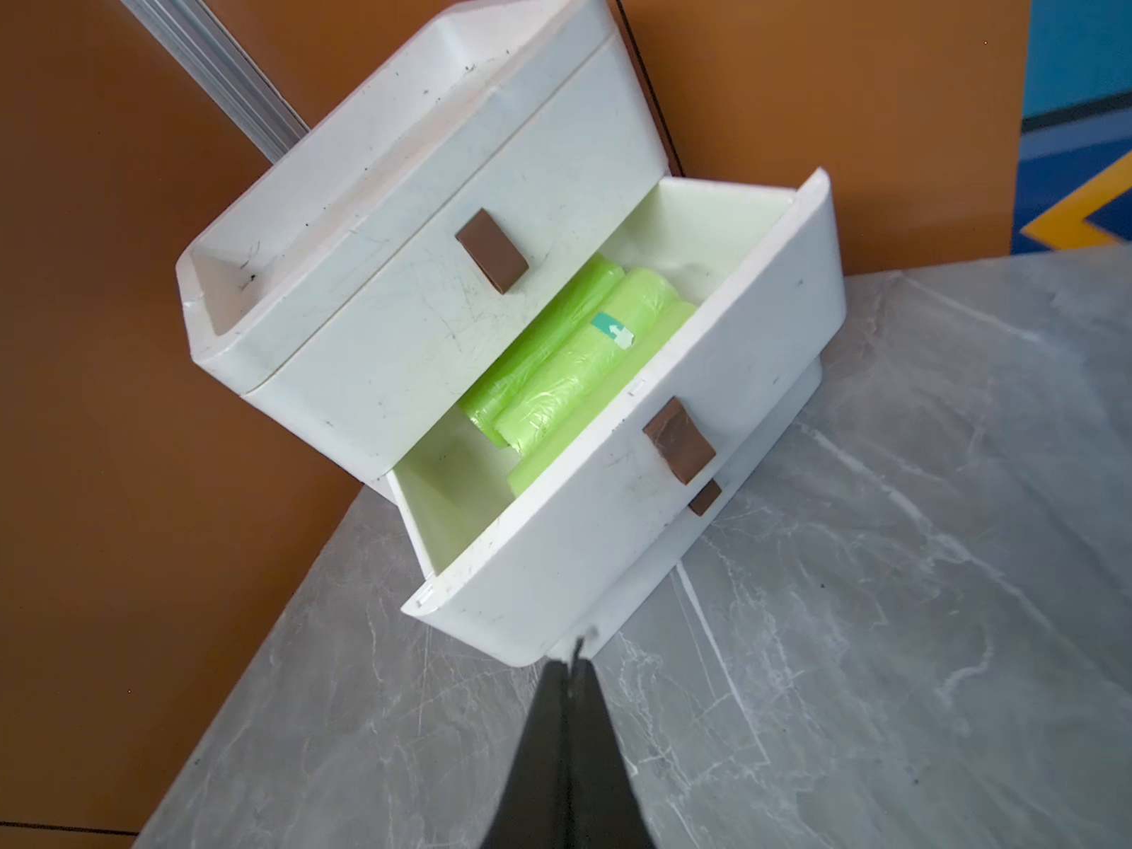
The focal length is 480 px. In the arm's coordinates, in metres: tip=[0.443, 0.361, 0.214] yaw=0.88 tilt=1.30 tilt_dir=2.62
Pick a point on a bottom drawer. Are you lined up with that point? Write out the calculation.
Bottom drawer: pixel (521, 561)
Spot straight below the gripper: (795, 825)
Error right in the picture ≈ -0.061 m
Error up in the picture ≈ 0.074 m
Picture right, in the arm's axes = (cos(yaw), sin(yaw)) = (cos(0.88), sin(0.88)) = (0.637, 0.771)
Picture up, in the arm's axes = (-sin(yaw), cos(yaw)) = (-0.771, 0.637)
Move = error right * picture right + error up * picture up = -0.061 * (0.637, 0.771) + 0.074 * (-0.771, 0.637) = (-0.096, 0.000) m
New position = tip + move = (0.443, 0.361) + (-0.096, 0.000) = (0.347, 0.361) m
Length of the move = sqrt((-0.096)^2 + 0.000^2) = 0.096 m
Lined up (within 0.02 m)? 0.096 >= 0.02, so no
